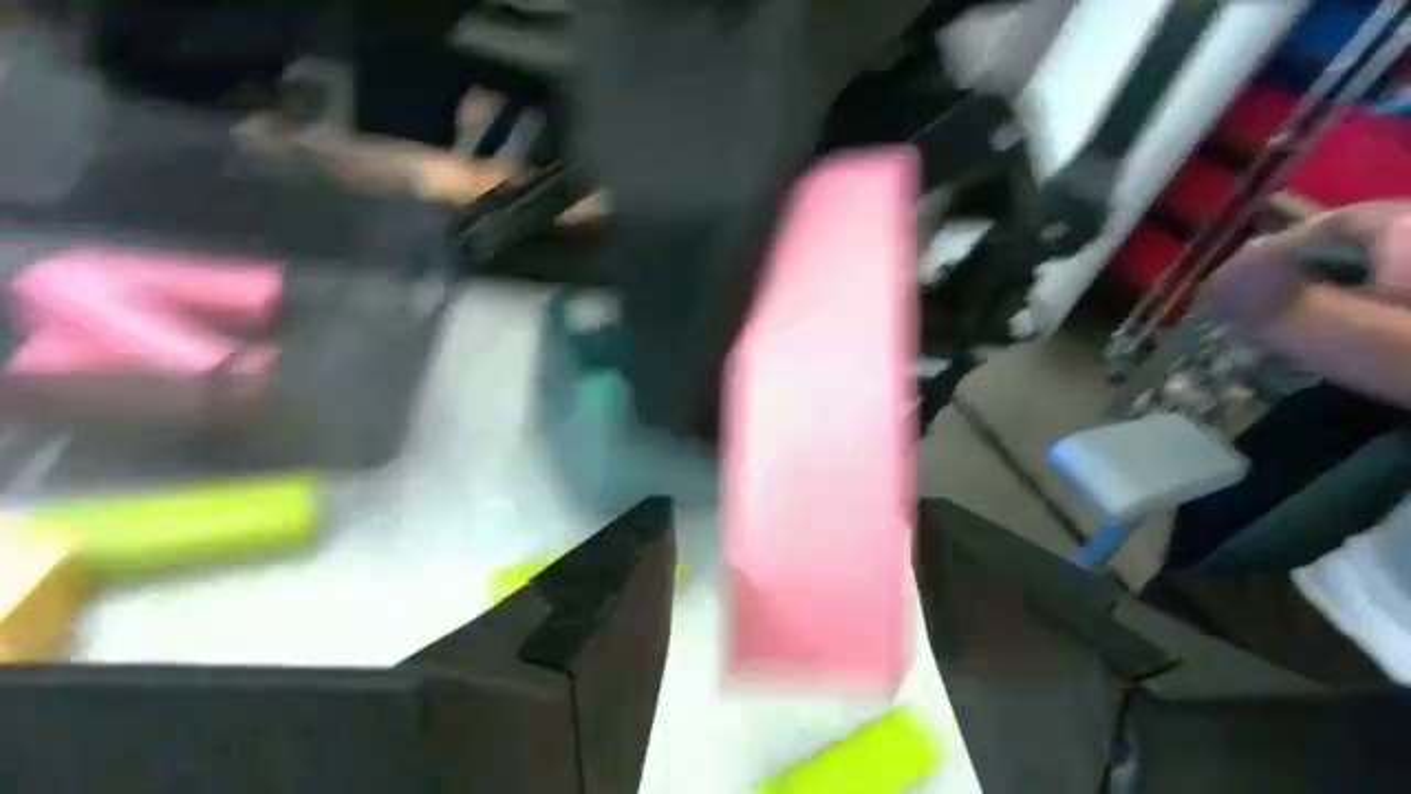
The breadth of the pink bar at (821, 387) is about 3 cm.
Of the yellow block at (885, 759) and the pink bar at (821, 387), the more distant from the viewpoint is the yellow block.
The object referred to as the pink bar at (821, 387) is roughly 7 cm long.
